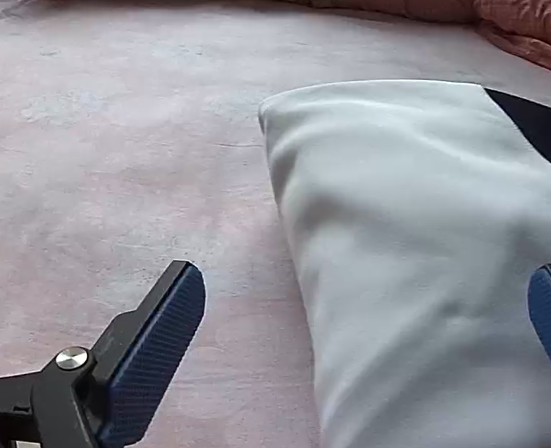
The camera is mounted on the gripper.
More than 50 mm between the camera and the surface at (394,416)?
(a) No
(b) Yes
b
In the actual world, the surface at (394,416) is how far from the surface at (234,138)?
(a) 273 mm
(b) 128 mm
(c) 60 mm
a
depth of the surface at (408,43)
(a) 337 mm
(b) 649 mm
b
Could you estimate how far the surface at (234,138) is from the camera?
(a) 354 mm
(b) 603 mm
a
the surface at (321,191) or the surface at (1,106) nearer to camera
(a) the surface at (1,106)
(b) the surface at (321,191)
b
